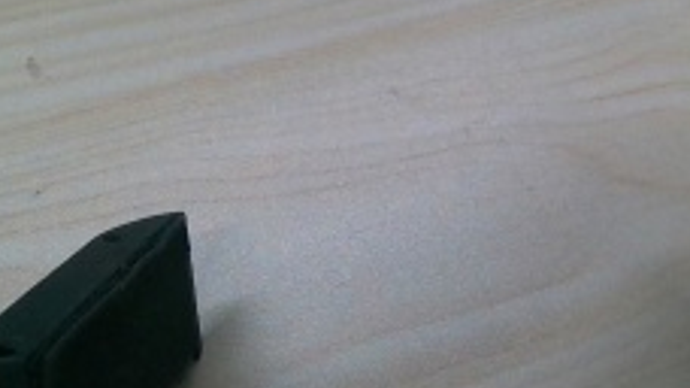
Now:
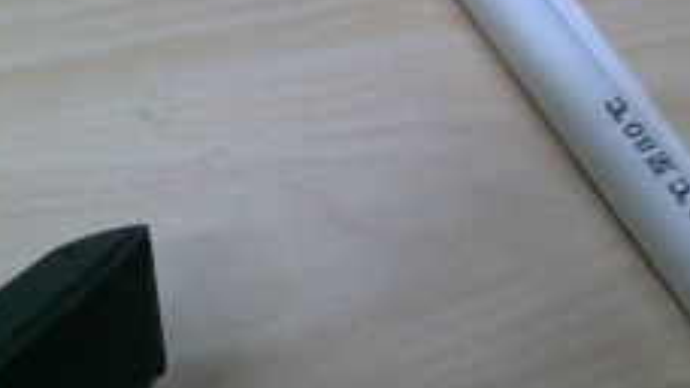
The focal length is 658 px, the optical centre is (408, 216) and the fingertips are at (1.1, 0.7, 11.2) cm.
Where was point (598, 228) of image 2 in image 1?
out of view
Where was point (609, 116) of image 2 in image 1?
out of view
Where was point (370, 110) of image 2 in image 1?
[618, 72]
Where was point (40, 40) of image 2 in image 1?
[278, 32]
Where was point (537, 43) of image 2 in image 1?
out of view
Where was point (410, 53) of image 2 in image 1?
[641, 17]
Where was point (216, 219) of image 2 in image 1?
[493, 184]
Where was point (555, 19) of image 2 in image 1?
out of view
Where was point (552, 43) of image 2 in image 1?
out of view
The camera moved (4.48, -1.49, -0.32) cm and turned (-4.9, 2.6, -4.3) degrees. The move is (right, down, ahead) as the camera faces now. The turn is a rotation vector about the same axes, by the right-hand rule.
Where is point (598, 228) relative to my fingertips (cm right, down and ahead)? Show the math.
Same point in image 1: out of view, so can't triangulate
Depth by eye: about 12.3 cm
Right of the camera = (x - centre x) * depth / focal length = (598 - 408) * 12.3 / 658 = 3.6 cm
Down from the camera = (y - centre y) * depth / focal length = (228 - 216) * 12.3 / 658 = 0.2 cm
Offset = (right, down, depth) - fingertips = (3.6, 0.2, 12.3) - (1.1, 0.7, 11.2) = (2.5, -0.5, 1.1) cm
Between the fingers? maybe
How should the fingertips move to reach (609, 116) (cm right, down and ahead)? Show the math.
Same point in image 1: out of view, so can't triangulate
Depth by eye: about 11.9 cm
Right of the camera = (x - centre x) * depth / focal length = (609 - 408) * 11.9 / 658 = 3.6 cm
Down from the camera = (y - centre y) * depth / focal length = (116 - 216) * 11.9 / 658 = -1.8 cm
Offset = (right, down, depth) - fingertips = (3.6, -1.8, 11.9) - (1.1, 0.7, 11.2) = (2.5, -2.5, 0.7) cm
Between the fingers? no
